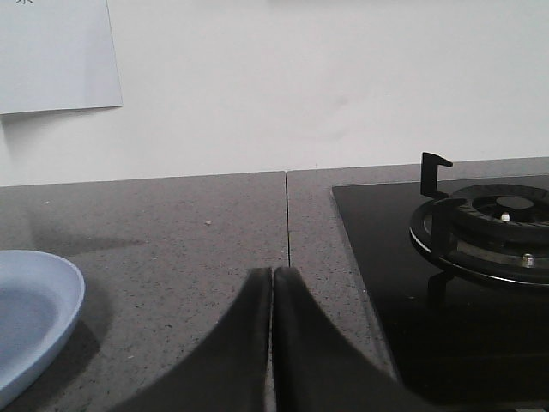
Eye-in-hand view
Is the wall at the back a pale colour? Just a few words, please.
Yes, it's white.
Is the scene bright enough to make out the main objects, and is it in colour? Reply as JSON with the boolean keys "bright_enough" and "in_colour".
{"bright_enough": true, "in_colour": true}
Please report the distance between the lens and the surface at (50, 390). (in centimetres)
Approximately 24.4 cm
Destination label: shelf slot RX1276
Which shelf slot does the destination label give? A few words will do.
Shelf slot RX1276
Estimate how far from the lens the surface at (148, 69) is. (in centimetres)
Approximately 61.1 cm
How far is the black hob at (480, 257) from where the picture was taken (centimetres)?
Approximately 33.7 cm
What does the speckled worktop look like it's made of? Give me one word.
Stone
